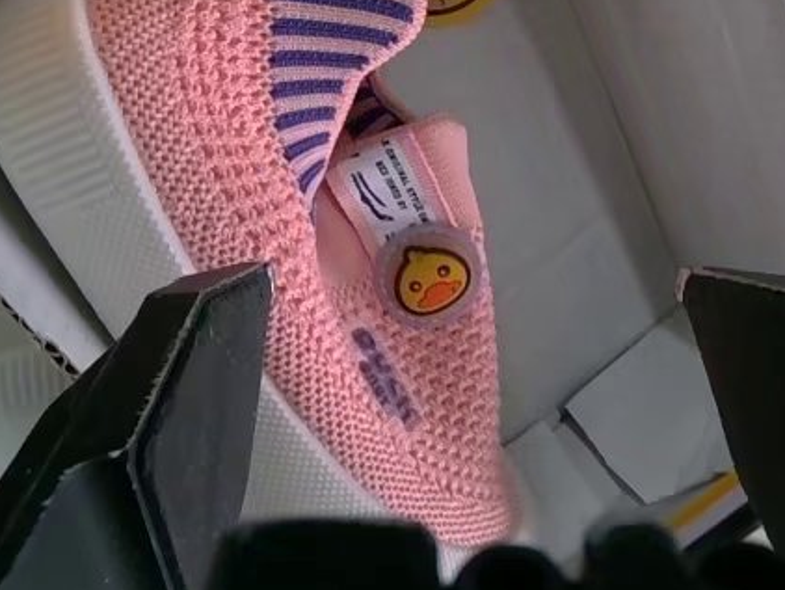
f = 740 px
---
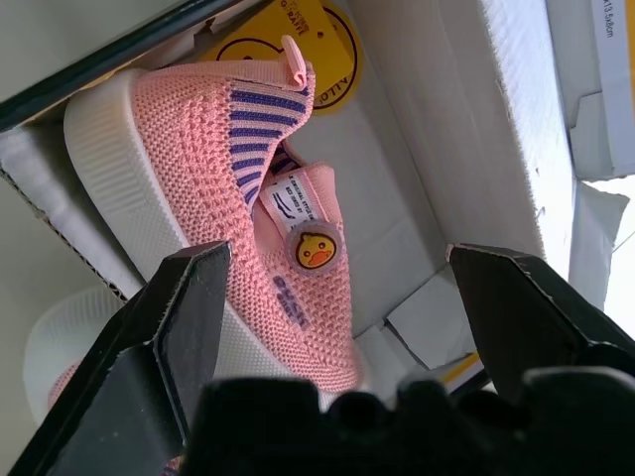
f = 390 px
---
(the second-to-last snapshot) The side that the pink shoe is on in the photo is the left.
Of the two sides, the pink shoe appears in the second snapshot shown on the left.
